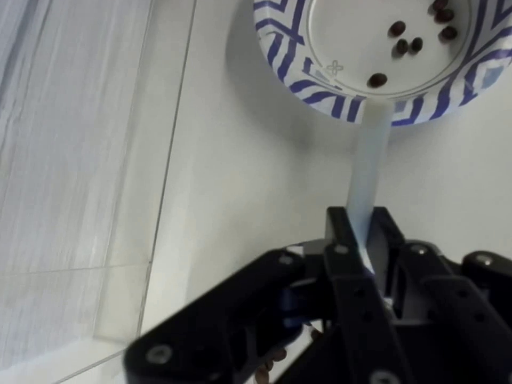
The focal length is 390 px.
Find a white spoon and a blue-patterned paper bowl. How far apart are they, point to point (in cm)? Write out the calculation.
White spoon: pixel (368, 160), depth ≈ 16.4 cm
Blue-patterned paper bowl: pixel (281, 45), depth ≈ 23.2 cm
Difference in the image plane ≈ 8.3 cm
Depth difference = 23.2 − 16.4 = 6.8 cm
Total distance = √(difference in the image plane² + depth difference²) = √(8.3² + 6.8²) = 10.7 cm
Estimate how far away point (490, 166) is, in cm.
23.1
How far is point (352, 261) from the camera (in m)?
0.121
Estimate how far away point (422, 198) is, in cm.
23.6
